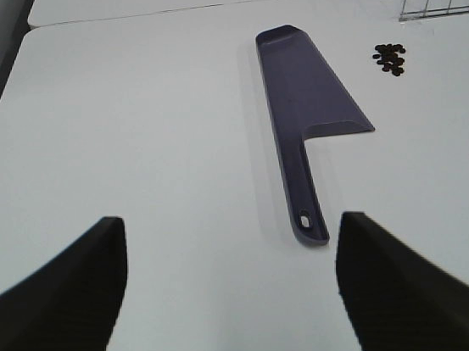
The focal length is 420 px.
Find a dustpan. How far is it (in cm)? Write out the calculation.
Location: (310, 97)
Edges: (274, 141), (370, 122)
Size in the image = √((370 - 274)² + (141 - 122)²) = 98 px
Physical size ≈ 11.4 cm
Depth = focal length × physical size / size in the image = 420 × 11.4 / 98 = 48.9 cm
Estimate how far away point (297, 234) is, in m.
0.397
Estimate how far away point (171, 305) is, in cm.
36.0
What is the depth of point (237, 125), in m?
0.495
